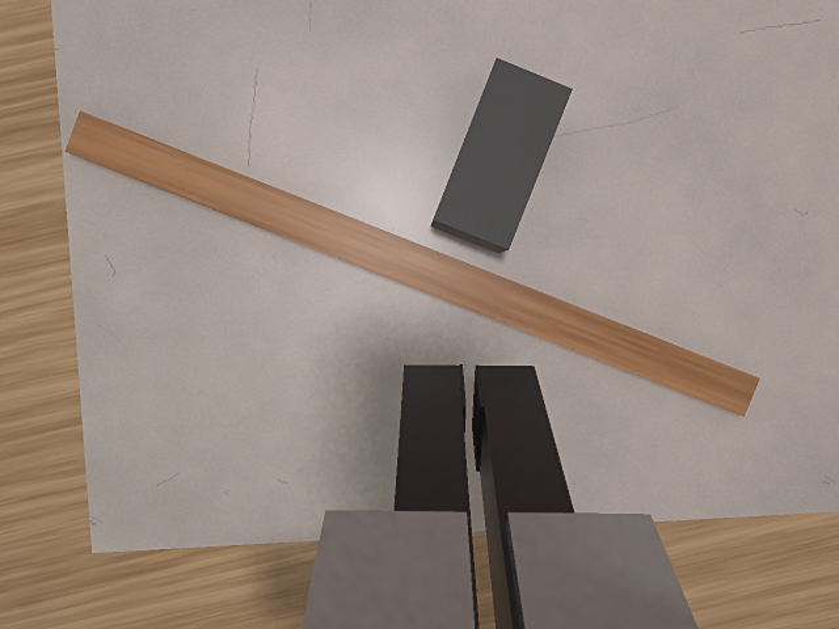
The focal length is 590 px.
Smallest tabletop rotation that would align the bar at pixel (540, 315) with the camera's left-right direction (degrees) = 21°
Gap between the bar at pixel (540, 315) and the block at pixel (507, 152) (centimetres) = 0.8 centimetres
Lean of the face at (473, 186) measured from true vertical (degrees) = 90°
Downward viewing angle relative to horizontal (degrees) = 87°
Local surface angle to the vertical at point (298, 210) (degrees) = 90°
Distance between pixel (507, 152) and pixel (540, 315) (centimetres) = 5.7 centimetres
